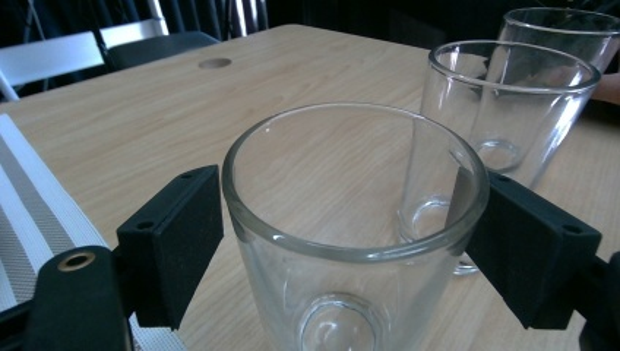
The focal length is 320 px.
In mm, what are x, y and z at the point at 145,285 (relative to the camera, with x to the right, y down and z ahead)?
(-35, 24, 68)

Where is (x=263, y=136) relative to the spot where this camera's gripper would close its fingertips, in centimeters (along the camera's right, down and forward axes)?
(-2.4, -1.9, -1.7)

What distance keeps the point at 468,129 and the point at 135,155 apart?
269 millimetres

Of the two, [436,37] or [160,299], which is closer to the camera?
[160,299]

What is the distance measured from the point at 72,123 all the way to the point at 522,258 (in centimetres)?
40.3

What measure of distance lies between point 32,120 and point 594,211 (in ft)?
1.686

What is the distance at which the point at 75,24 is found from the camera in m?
1.601

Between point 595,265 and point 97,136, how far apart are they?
1.205 ft

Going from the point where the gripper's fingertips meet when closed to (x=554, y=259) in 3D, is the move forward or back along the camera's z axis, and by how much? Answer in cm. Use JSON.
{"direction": "back", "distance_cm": 4.8}

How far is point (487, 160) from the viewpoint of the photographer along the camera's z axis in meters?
0.131

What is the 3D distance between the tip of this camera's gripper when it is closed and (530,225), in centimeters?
5.8

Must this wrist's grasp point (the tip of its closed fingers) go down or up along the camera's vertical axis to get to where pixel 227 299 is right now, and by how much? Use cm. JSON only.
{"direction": "down", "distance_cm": 5.9}

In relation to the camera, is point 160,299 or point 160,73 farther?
point 160,73

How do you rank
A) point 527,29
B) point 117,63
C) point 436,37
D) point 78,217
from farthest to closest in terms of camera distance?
point 436,37 > point 117,63 > point 78,217 > point 527,29

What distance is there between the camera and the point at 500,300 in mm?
164

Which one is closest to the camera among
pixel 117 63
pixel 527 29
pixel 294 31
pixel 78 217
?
pixel 527 29

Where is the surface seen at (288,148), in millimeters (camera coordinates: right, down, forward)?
(-7, -9, 106)

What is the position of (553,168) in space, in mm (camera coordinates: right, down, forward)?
(191, -5, 248)

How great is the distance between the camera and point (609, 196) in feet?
0.729

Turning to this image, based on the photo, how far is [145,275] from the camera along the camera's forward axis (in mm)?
67

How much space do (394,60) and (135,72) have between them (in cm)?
36.8

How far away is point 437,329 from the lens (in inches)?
6.03

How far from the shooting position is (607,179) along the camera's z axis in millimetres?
236

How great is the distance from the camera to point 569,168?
0.247 meters

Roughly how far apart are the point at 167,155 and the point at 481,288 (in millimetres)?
257

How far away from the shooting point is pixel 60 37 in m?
1.568

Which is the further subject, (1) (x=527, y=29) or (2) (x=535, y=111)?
(1) (x=527, y=29)
